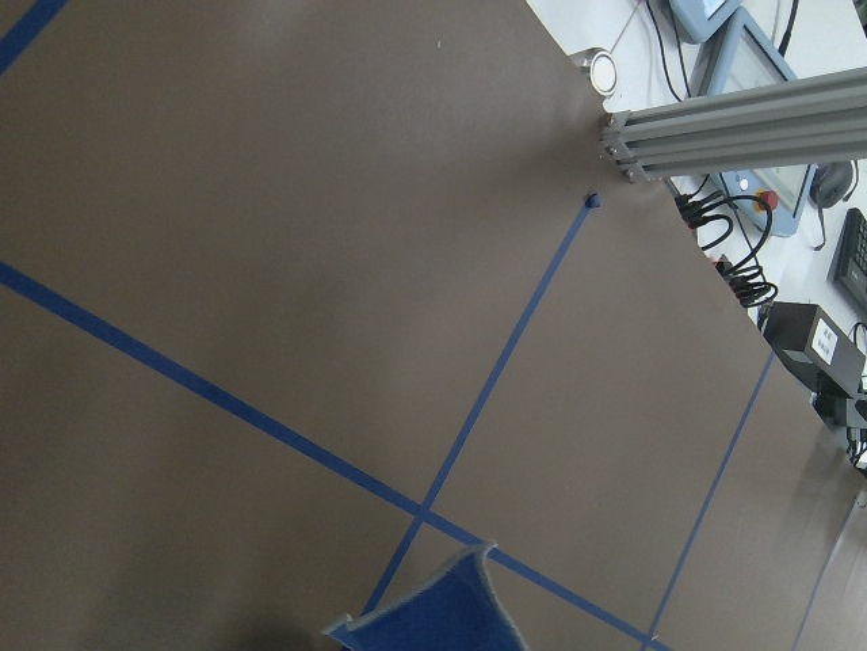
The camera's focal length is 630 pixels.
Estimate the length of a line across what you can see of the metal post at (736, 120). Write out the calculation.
Real size ≈ 6.4 cm
Edges: (732, 92), (745, 168)
Size in the image = √((745 - 732)² + (168 - 92)²) = 77 px
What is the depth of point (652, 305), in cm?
66.8
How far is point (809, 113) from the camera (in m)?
0.44
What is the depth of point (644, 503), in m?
0.70
